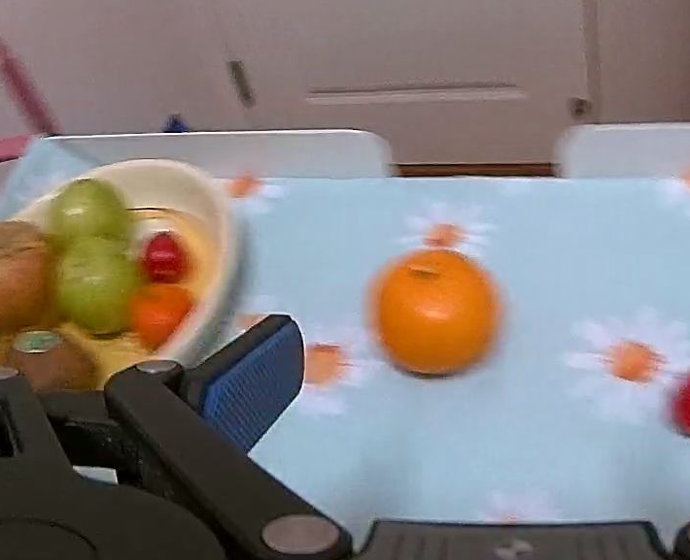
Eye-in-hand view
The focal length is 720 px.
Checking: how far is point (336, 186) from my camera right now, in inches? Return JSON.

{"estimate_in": 17.7}

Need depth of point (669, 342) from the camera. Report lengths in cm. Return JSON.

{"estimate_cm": 31.8}

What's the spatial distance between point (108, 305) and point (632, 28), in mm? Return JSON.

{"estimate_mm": 1141}

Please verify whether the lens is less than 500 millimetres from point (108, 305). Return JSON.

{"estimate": true}

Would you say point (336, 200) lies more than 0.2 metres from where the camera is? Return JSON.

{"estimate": true}

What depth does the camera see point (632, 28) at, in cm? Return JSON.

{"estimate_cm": 119.2}

